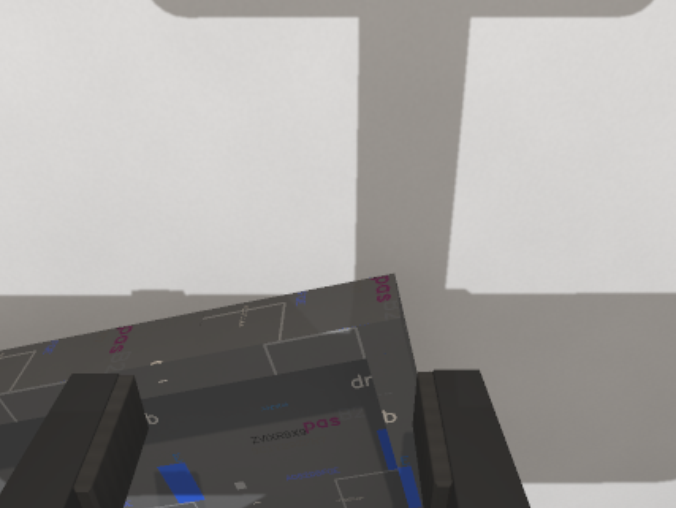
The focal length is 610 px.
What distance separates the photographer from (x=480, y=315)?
121 millimetres

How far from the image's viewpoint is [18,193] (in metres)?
0.11

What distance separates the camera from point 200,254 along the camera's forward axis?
0.11 meters

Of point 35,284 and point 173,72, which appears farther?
point 35,284

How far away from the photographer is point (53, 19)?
0.09m

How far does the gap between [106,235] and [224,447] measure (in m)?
0.06

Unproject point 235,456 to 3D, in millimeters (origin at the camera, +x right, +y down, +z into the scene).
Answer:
(-23, 46, 138)

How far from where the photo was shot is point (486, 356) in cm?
12.6

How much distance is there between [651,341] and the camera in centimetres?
12.4

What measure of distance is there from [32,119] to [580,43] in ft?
0.29

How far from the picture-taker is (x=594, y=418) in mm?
136

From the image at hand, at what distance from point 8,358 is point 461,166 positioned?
0.10 m

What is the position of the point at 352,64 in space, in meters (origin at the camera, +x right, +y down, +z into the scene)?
(0.002, -0.029, 0.096)

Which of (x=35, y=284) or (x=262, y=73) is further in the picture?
(x=35, y=284)

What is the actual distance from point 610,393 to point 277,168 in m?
0.09

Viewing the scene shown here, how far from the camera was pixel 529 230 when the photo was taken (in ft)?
0.36
